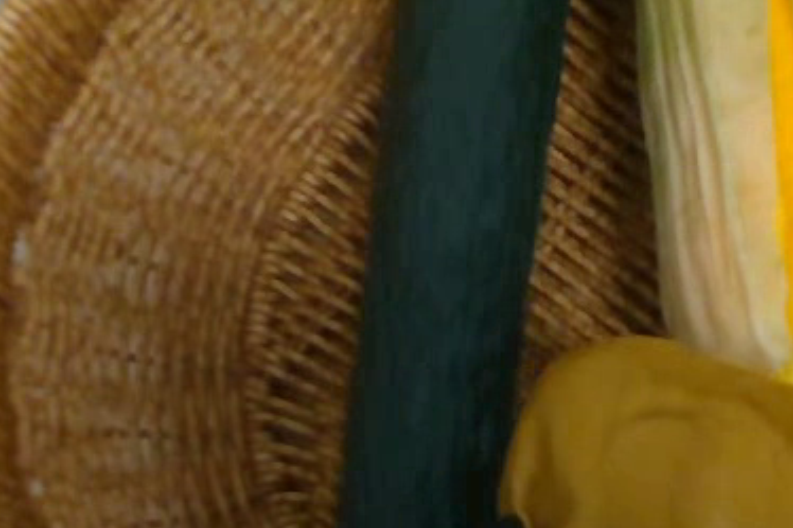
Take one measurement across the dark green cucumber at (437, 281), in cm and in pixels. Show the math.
Physical size: about 3.4 cm
Edge pixels: (368, 271), (525, 294)
Apparent size = sqrt((525 - 368)^2 + (294 - 271)^2) = 159 px
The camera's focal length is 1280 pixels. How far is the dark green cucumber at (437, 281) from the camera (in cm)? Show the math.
Distance = focal length * physical size / apparent size = 1280 * 3.4 / 159 = 27.4 cm
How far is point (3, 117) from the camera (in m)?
0.272
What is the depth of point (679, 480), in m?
0.179
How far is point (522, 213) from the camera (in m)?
0.270
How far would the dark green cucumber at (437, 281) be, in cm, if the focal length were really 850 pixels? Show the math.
Distance = focal length * physical size / apparent size = 850 * 3.4 / 159 = 18.2 cm
